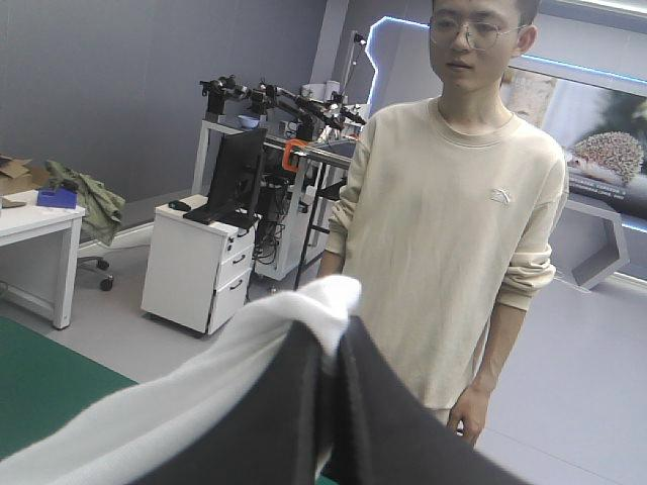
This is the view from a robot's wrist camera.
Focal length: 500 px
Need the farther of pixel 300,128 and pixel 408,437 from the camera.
Pixel 300,128
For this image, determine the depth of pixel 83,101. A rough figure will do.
About 3.0 metres
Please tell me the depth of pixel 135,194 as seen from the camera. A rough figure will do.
About 3.7 metres
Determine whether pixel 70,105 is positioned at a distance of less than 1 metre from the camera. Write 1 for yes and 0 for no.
0
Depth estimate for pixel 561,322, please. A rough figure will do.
About 3.9 metres
